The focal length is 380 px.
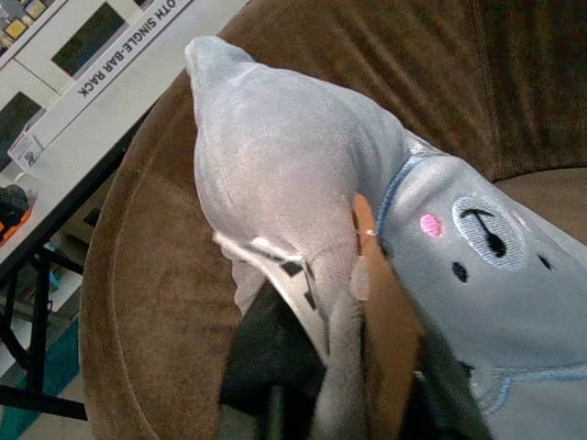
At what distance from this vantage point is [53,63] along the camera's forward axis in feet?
3.529

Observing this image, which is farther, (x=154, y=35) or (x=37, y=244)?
(x=154, y=35)

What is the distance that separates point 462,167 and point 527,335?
0.197 feet

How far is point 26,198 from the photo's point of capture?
2.165 feet

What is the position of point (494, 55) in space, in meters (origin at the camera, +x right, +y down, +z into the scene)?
(0.232, -0.193, 0.432)

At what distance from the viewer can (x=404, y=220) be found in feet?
0.375

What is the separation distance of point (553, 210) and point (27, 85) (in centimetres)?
130.1

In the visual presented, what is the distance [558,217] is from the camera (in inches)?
18.48

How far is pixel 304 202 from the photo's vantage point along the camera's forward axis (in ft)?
0.264

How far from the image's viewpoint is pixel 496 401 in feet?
0.312

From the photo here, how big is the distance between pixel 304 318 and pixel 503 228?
93 mm

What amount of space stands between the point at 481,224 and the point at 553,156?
47.7 centimetres

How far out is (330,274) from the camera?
0.068 m

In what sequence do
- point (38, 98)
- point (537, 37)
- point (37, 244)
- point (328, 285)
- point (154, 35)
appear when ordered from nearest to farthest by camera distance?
1. point (328, 285)
2. point (537, 37)
3. point (37, 244)
4. point (154, 35)
5. point (38, 98)

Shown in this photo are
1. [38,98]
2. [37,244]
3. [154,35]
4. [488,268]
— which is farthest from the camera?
[38,98]

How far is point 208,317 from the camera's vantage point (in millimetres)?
451

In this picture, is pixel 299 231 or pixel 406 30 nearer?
pixel 299 231

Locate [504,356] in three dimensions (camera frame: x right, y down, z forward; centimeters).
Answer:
(5.8, 3.8, 10.3)

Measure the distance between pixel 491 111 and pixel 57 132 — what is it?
2.963ft

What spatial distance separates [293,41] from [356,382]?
47.8 cm

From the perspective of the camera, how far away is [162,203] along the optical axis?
47.8cm

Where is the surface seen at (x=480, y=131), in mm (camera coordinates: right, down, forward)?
(244, -118, 493)

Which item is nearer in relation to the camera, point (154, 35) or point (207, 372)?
point (207, 372)
